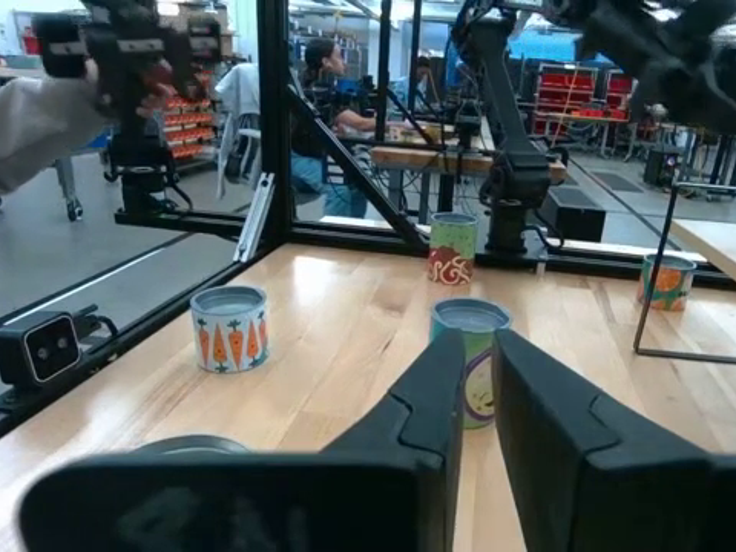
Taking min over x of the image's centre point and the carrot can at (229, 305), which would be picked, the object or the centre?
The object
Someone faces the lens and wants the purple-and-green can at (471, 315). Starting from the carrot can at (229, 305), which way should they reach, their left or right?
Left
